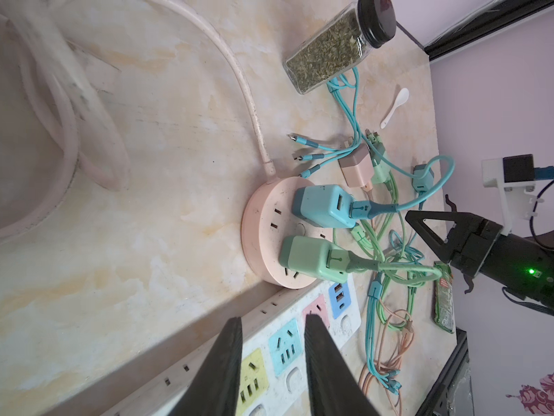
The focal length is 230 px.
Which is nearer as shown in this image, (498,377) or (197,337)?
(197,337)

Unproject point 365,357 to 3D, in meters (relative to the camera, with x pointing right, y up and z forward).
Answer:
(0.126, -0.200, 0.344)

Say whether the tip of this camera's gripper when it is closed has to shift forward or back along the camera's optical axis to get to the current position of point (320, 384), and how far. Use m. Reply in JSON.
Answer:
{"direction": "back", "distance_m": 0.026}

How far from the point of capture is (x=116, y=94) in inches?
6.14

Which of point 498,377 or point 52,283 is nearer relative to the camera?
point 52,283

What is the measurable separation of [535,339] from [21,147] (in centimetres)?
92.1

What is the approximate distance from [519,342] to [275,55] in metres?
0.817

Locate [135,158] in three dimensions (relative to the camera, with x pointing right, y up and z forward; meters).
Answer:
(-0.102, 0.033, 0.163)

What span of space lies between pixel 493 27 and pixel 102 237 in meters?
0.855

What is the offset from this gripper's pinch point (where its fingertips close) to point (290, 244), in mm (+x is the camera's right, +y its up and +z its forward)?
(14, 18, 106)

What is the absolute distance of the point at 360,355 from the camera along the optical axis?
336 millimetres

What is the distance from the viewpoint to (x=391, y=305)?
1.315 ft

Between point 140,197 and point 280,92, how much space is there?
7.03 inches

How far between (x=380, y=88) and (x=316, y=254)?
36.4 cm

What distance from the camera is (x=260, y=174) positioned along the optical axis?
23.3 centimetres

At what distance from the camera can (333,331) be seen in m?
0.252

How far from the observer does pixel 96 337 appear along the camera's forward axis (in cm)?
14.7

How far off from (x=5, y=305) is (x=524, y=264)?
1.449 feet

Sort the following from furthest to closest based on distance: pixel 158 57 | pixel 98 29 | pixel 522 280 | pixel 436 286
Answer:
pixel 436 286 → pixel 522 280 → pixel 158 57 → pixel 98 29

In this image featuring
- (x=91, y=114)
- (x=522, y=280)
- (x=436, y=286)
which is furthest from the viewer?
(x=436, y=286)

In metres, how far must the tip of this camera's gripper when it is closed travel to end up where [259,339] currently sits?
0.108

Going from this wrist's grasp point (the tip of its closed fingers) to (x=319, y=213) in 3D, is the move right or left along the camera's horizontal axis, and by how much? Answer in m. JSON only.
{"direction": "right", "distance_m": 0.038}

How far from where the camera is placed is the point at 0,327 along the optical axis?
0.122 meters

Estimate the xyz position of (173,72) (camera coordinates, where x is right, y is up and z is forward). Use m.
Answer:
(-0.084, 0.102, 0.181)

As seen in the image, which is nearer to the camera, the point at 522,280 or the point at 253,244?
the point at 253,244

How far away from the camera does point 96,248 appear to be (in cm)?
14.8

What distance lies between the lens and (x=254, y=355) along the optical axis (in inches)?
7.36
